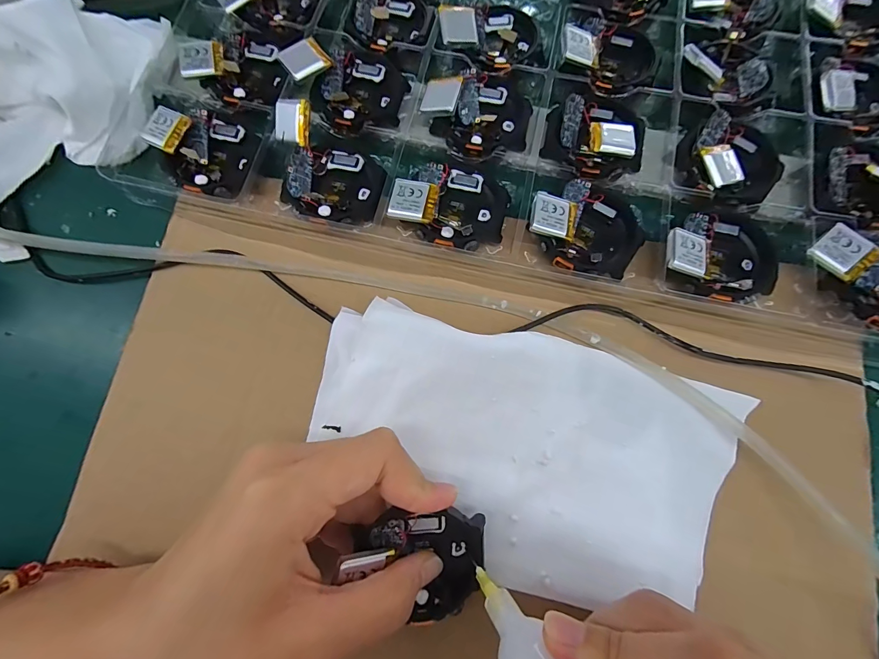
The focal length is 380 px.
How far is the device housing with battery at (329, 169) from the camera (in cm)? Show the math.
Edges: (275, 117), (379, 203)
Actual span ~ 7.0 cm
Span in the image = sqrt((379 - 275)**2 + (203 - 117)**2) = 135 px
Depth = focal length * actual span / span in the image = 380 * 7.0 / 135 = 19.7 cm
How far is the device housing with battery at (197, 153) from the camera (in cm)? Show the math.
Edges: (145, 139), (261, 139)
Actual span ~ 6.3 cm
Span in the image = 261 - 145 = 116 px
Depth = focal length * actual span / span in the image = 380 * 6.3 / 116 = 20.6 cm
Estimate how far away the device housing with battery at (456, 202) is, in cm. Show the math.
Edges: (387, 206), (509, 205)
Actual span ~ 6.4 cm
Span in the image = sqrt((509 - 387)**2 + (206 - 205)**2) = 122 px
Depth = focal length * actual span / span in the image = 380 * 6.4 / 122 = 19.9 cm
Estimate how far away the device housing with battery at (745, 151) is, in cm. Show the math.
Edges: (681, 138), (773, 189)
Actual span ~ 5.6 cm
Span in the image = sqrt((773 - 681)**2 + (189 - 138)**2) = 105 px
Depth = focal length * actual span / span in the image = 380 * 5.6 / 105 = 20.3 cm
